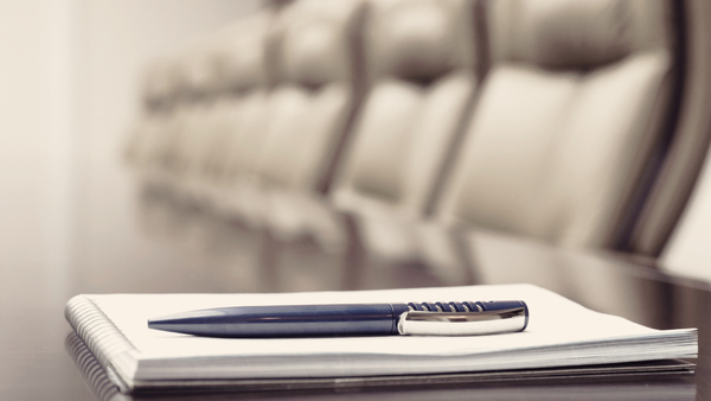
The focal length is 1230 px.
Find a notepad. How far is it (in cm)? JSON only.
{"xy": [354, 356], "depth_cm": 41.5}
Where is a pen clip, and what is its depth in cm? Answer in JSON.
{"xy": [462, 323], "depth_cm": 45.3}
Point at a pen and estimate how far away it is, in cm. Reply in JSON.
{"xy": [347, 318], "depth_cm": 44.1}
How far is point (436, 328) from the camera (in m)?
0.451
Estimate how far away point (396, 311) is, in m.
0.450
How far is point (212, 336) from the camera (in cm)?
43.1
